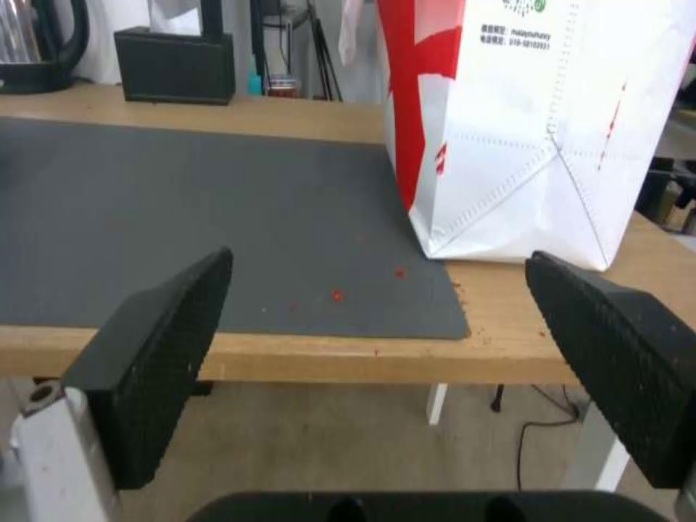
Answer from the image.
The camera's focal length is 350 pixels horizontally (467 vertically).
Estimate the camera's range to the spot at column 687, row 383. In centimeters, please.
6.7 cm
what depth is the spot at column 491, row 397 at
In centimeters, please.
140.1 cm
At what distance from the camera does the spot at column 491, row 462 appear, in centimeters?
118.7 cm
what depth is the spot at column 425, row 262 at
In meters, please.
0.346 m
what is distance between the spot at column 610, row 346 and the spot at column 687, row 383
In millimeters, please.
19 mm
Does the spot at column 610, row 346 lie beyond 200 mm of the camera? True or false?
false
